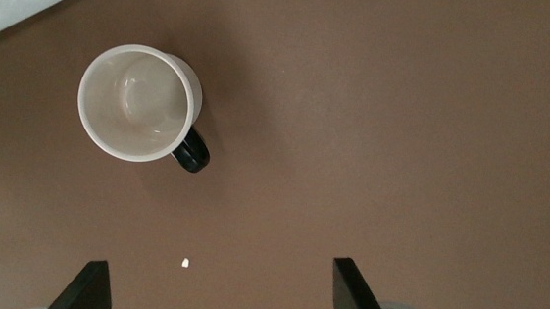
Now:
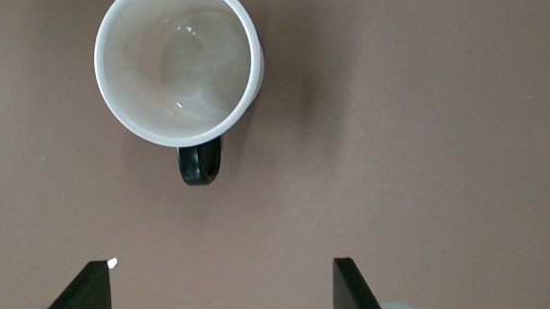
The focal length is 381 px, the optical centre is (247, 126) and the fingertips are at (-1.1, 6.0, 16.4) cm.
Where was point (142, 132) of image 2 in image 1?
[144, 158]
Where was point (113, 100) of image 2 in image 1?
[115, 151]
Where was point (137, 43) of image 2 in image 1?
[108, 108]
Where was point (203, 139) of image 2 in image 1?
[182, 137]
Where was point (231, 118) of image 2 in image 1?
[190, 113]
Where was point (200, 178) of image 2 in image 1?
[198, 163]
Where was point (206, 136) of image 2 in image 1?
[182, 134]
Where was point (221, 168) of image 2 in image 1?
[210, 152]
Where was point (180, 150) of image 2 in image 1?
[174, 153]
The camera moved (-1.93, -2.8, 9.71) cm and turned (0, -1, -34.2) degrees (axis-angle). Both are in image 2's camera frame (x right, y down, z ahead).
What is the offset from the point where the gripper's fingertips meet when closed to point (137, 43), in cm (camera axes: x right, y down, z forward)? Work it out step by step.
Match in image 1: (108, 108)
Lens distortion: small, but the point shifts too little to triangulate reliably
Depth ≈ 26.5 cm
Right of the camera = (x − centre x) × depth ÷ focal length = (137 − 247) × 26.5 ÷ 381 = -7.7 cm
Down from the camera = (y − centre y) × depth ÷ focal length = (43 − 126) × 26.5 ÷ 381 = -5.8 cm
Offset = (right, down, depth) − fingertips = (-7.7, -5.8, 26.5) − (-1.1, 6.0, 16.4) = (-6.6, -11.8, 10.1) cm
Between the fingers? no
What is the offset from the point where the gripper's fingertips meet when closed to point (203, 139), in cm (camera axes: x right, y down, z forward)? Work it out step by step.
Match in image 1: (182, 137)
Lens distortion: small
With the camera's turn undone = (182, 137) rotated by (0, 1, 34.2) degrees = (193, 101)
Disparity in y = 101 − 139 = -38 px
Pixels from centre = 101 − 126 = -25 px
Depth = (focal length × move down − pixels from centre × move ahead) ÷ disparity = (381 × (-2.8) − (-25) × 9.71) ÷ (-38) = (-1066.8 − (-242.75)) ÷ (-38) = -824.05 ÷ (-38) = 21.7 cm
Right of the camera = (x − centre x) × depth ÷ focal length = (203 − 247) × 21.7 ÷ 381 = -2.5 cm
Down from the camera = (y − centre y) × depth ÷ focal length = (139 − 126) × 21.7 ÷ 381 = 0.7 cm
Offset = (right, down, depth) − fingertips = (-2.5, 0.7, 21.7) − (-1.1, 6.0, 16.4) = (-1.4, -5.3, 5.3) cm
Between the fingers? no
